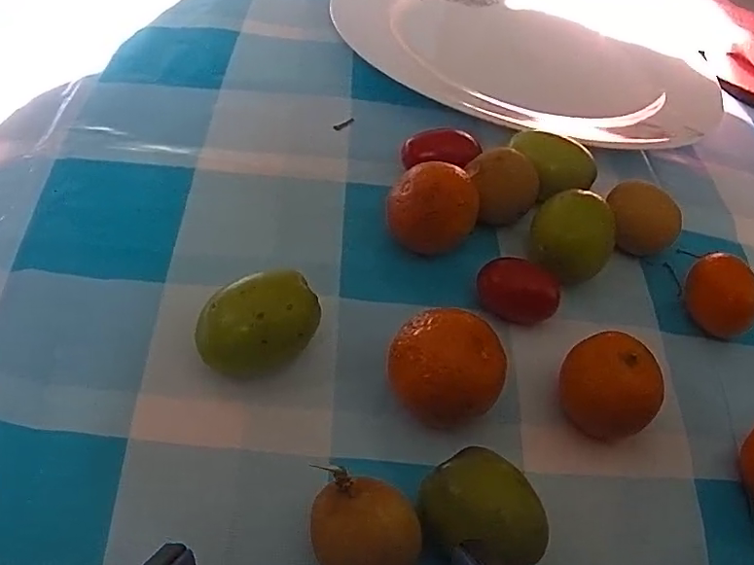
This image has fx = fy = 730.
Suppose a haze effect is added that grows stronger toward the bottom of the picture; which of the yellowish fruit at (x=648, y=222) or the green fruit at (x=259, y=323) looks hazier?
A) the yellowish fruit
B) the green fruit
B
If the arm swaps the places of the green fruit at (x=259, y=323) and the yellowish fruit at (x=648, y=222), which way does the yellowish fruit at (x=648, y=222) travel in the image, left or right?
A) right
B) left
B
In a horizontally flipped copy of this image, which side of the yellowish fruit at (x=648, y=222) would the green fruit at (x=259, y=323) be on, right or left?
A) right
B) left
A
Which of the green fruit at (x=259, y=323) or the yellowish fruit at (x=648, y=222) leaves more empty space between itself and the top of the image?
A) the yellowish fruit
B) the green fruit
B
